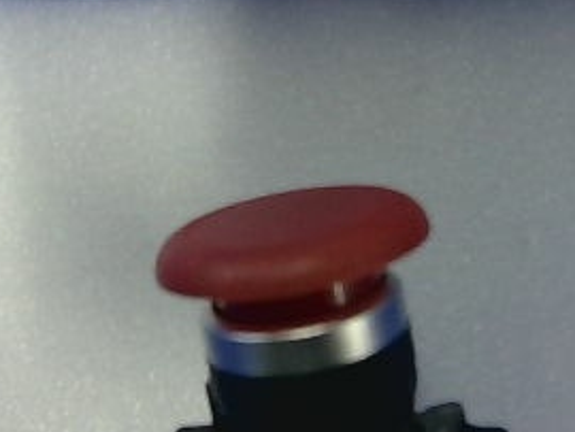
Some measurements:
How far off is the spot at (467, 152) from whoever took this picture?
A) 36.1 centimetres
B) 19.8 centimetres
B)
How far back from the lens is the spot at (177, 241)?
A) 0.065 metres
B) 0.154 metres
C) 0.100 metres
B)
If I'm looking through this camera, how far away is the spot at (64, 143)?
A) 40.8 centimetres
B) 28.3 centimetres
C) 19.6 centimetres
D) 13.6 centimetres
C)
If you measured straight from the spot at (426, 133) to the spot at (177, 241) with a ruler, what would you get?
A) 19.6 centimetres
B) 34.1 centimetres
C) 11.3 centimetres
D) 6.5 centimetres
D)
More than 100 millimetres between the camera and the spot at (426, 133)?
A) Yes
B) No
A)
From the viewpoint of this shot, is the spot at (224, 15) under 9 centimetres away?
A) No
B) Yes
A)
